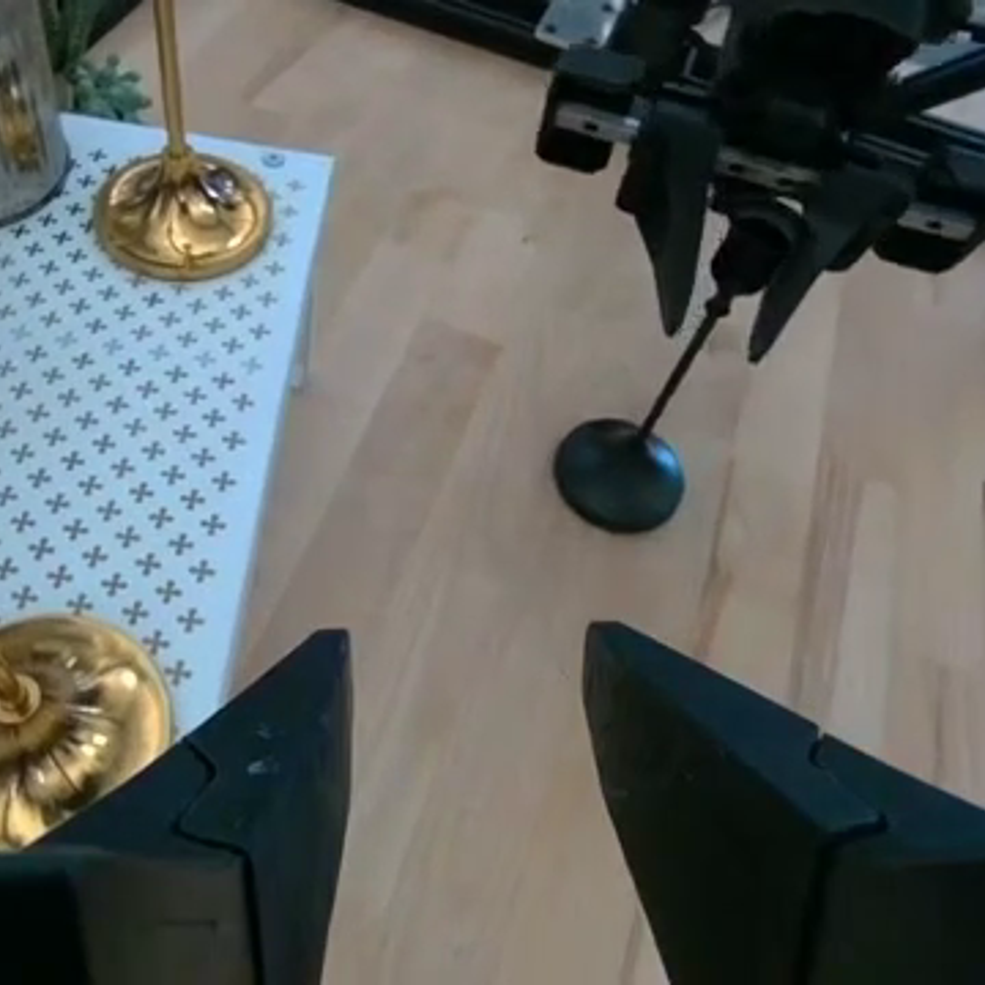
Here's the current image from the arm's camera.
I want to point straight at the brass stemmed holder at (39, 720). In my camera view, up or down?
Down.

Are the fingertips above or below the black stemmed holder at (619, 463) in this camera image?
Below.

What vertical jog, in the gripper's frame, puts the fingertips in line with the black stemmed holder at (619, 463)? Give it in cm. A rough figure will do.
8 cm down.

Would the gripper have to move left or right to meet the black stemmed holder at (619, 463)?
Right.

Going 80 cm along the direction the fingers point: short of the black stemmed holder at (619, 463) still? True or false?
False.

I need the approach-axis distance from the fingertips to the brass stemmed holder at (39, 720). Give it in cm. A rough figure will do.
~9 cm.

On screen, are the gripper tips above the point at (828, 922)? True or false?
True.

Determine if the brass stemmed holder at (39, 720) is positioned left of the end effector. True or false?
True.

